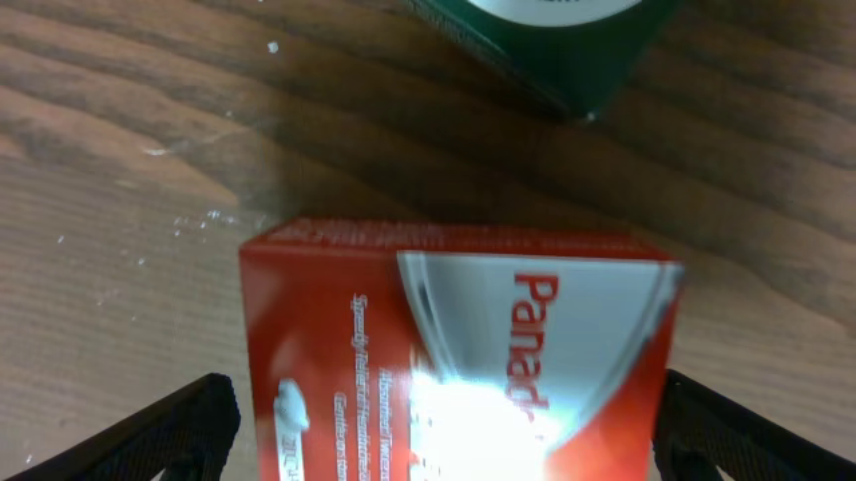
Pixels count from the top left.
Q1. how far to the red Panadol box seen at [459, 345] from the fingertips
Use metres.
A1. 0.017 metres

